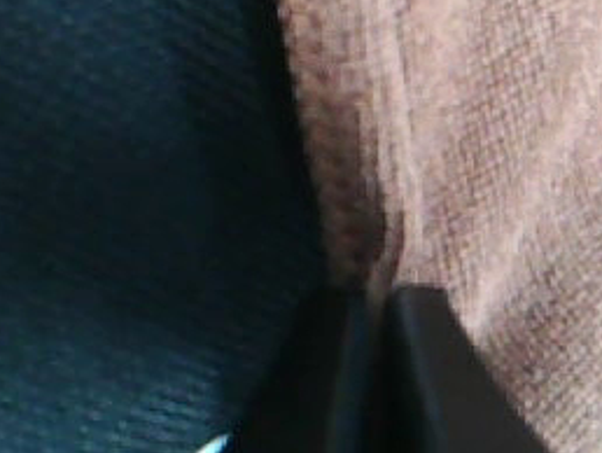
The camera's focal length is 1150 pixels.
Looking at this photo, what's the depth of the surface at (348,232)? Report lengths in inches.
Maybe 4.9 in.
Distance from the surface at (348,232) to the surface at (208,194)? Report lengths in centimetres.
roughly 1.8 cm
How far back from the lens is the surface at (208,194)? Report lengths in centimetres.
Close to 11.2 cm.
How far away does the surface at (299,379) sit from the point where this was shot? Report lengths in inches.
That's 3.9 in.
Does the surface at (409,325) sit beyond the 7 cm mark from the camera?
yes
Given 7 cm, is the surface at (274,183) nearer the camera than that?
no
